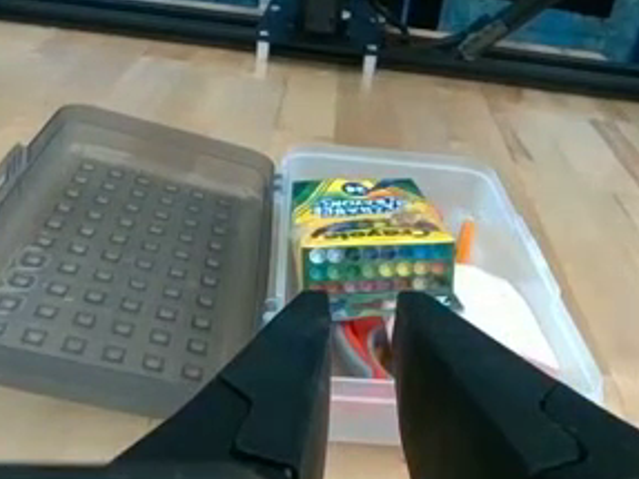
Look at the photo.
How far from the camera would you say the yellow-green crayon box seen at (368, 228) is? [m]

0.332 m

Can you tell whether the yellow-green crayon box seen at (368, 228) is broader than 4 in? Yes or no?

no

